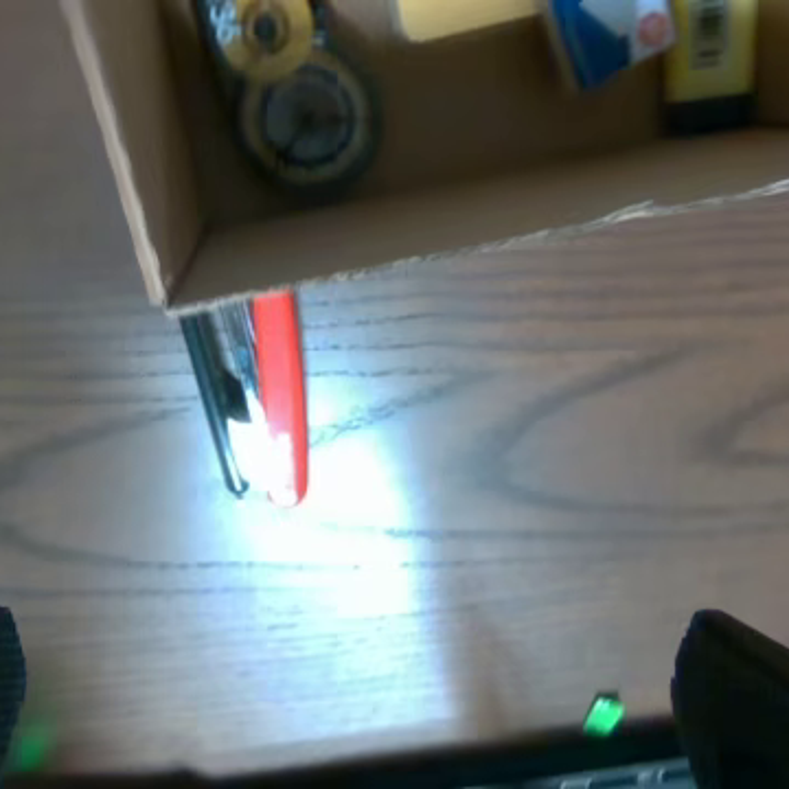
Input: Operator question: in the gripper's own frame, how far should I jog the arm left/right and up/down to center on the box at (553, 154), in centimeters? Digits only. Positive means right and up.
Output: +7.2, +3.9
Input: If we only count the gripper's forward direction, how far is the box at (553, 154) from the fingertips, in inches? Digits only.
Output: 7.2
